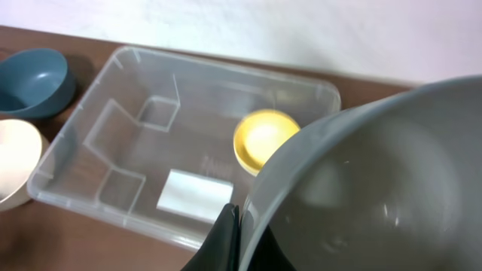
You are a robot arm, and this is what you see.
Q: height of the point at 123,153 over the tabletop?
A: 0.0 cm.
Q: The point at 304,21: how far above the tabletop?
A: 12.6 cm.
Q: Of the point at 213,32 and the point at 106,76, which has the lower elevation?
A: The point at 213,32.
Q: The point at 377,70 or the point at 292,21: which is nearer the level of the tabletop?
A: The point at 377,70.
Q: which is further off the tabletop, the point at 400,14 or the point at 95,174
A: The point at 400,14.
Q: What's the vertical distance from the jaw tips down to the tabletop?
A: 33.8 cm.
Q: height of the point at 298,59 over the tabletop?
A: 2.8 cm.
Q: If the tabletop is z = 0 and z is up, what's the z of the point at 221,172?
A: 0.0 cm.
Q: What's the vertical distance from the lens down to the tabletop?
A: 43.9 cm.
